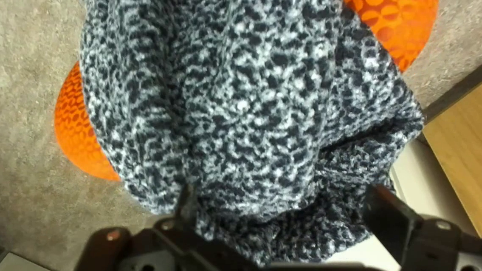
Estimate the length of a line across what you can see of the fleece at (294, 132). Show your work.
Physical size ≈ 32.1 cm
Endpoints: (95, 132), (421, 132)
Size in pixels = 421 − 95 = 326 px
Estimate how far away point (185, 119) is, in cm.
26.0
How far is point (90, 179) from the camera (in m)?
1.977
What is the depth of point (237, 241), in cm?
29.2
